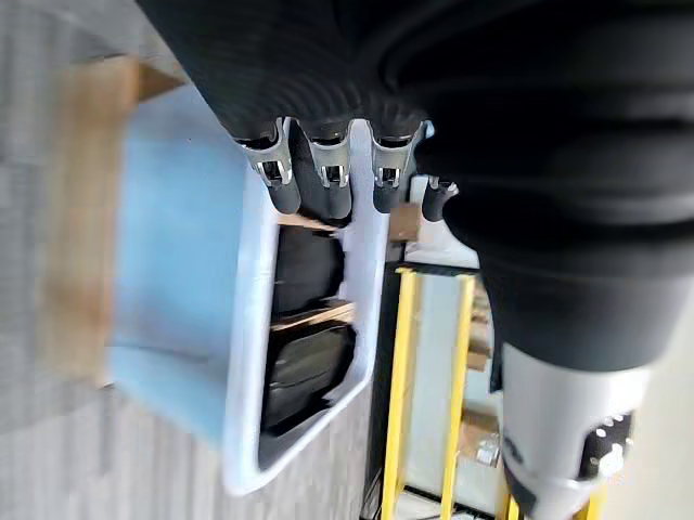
Prompt: Depth of the spot at <532, 371> from the viewer? Round it.
Response: Roughly 6cm.

Prompt: What's the distance from my viewpoint to the spot at <287, 433>? Round it.
Response: It's 43cm away.

Prompt: What distance separates the spot at <242, 427> from the spot at <273, 377>? Round it.
Response: Best guess: 9cm.

Prompt: Camera distance of the spot at <522, 317>? Round it.
Response: The spot at <522, 317> sits about 6cm away.

Prompt: What depth does the camera see the spot at <242, 427> at? Round it.
Response: The spot at <242, 427> sits about 33cm away.

